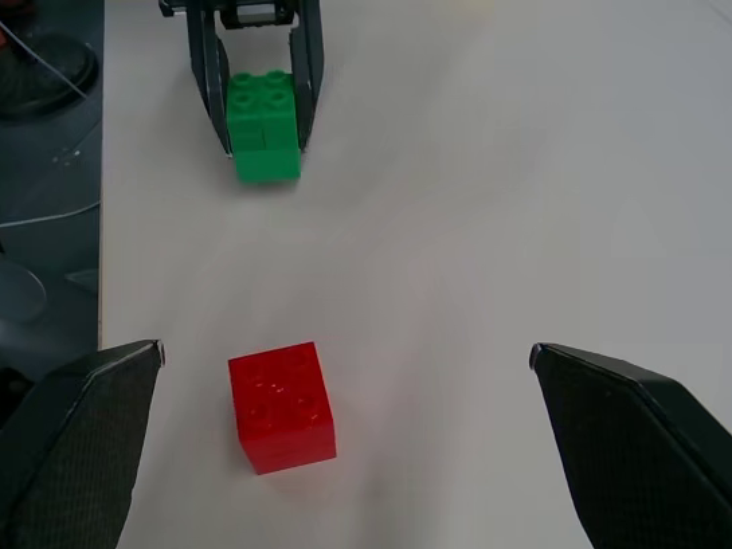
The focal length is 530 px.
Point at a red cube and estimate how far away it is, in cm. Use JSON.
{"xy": [284, 407], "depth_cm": 17.2}
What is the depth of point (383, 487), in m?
0.189
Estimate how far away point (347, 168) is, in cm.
28.0
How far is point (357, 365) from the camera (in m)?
0.216
